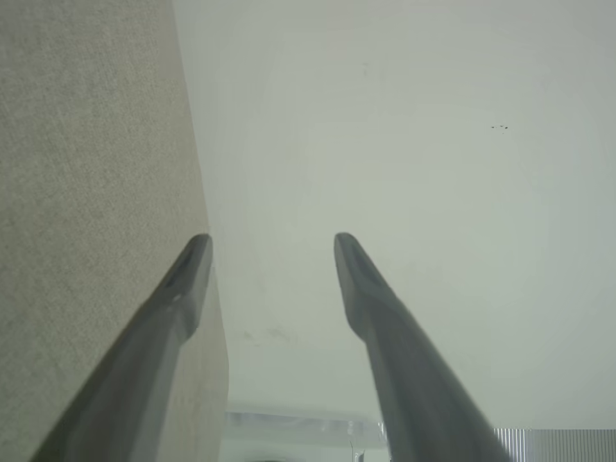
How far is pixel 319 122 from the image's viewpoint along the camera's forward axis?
1.927 feet

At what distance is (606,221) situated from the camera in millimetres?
758

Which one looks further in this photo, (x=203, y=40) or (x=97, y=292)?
(x=203, y=40)

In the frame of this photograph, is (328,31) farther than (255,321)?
No

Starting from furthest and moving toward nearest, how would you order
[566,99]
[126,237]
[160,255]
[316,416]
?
[316,416] > [566,99] > [160,255] > [126,237]

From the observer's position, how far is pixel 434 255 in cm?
79.7

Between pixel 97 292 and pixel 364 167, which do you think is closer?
pixel 97 292

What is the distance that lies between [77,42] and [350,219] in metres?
0.612

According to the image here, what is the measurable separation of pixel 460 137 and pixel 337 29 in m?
0.311

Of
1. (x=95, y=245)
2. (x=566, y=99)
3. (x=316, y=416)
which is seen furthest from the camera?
(x=316, y=416)

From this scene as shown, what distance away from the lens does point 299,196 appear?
2.228ft

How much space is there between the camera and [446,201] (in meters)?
0.706

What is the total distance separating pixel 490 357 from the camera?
3.483ft

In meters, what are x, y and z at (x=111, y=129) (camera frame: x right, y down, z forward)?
(-0.131, -0.068, 0.196)

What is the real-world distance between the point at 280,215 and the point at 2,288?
58.7cm

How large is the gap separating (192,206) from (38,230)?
0.754ft

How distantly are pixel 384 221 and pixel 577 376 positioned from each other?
105.4 cm

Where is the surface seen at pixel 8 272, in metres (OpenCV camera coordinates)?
(-0.134, 0.019, 0.127)

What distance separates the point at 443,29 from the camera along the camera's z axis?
510 mm

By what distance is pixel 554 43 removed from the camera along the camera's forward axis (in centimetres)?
52.9

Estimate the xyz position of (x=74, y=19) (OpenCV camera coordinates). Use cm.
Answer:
(-12.9, -11.8, 15.6)

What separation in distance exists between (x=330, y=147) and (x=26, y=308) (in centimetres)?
55.2

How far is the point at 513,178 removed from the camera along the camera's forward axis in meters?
0.681
